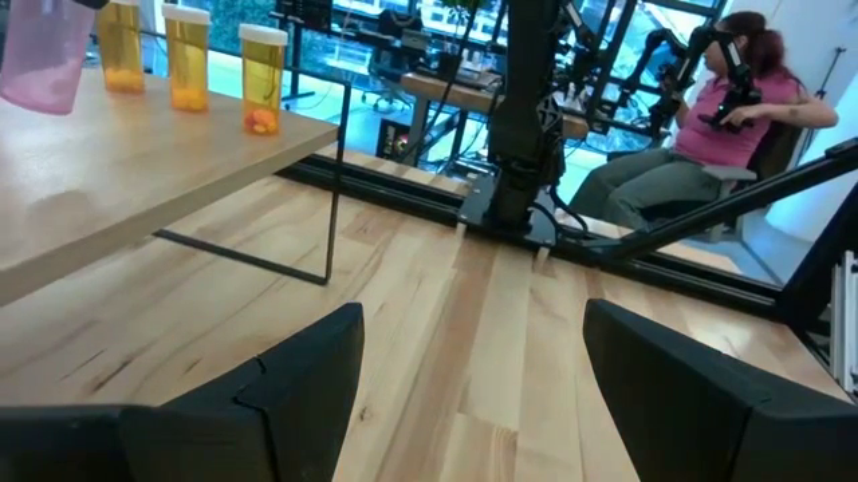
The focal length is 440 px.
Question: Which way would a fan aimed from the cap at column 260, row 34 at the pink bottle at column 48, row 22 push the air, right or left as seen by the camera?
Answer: left

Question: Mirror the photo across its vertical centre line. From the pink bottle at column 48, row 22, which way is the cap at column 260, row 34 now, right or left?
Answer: left

